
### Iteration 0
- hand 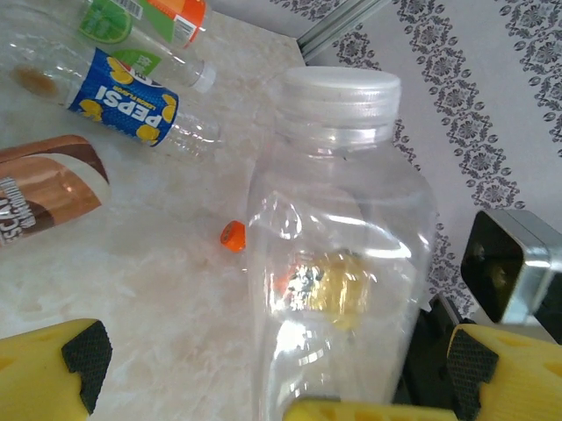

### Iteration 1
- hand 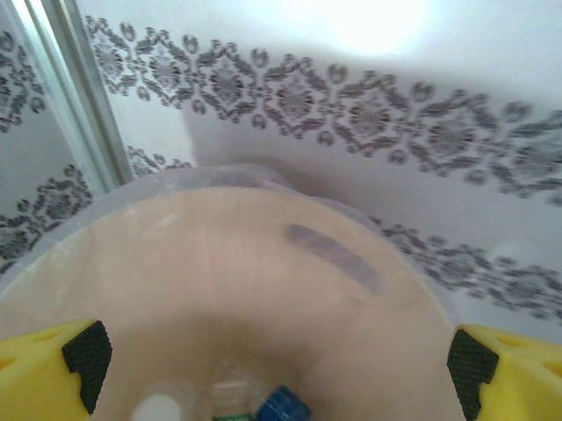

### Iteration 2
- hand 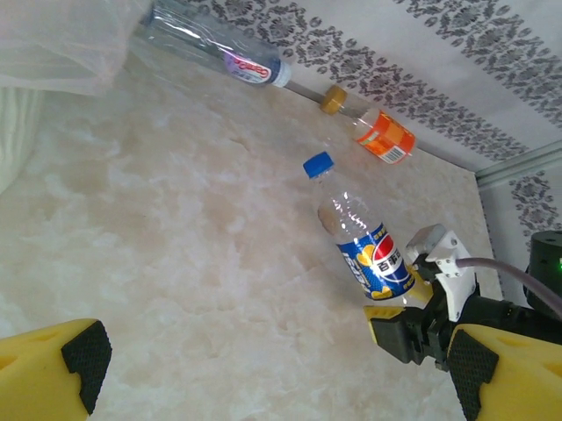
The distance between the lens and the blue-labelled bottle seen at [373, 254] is 360 mm.
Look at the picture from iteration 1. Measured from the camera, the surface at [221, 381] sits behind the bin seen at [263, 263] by 74 mm.
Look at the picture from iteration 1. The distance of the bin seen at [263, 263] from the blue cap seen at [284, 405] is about 185 mm.
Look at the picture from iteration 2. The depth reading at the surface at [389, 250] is 360 mm.
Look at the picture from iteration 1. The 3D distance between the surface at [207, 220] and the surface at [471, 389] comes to 215 mm.
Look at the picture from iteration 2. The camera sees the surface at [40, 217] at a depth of 281 mm.
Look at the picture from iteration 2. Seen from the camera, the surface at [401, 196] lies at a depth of 582 mm.
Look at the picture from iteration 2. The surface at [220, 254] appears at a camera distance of 363 mm.
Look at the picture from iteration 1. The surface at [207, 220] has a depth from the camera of 270 mm.
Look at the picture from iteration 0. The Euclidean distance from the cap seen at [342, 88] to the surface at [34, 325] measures 261 mm.
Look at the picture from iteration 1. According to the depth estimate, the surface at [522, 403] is 67 mm from the camera.
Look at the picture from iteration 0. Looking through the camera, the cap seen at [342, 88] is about 102 mm away.
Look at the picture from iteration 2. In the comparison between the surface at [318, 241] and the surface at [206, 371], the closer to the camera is the surface at [206, 371].
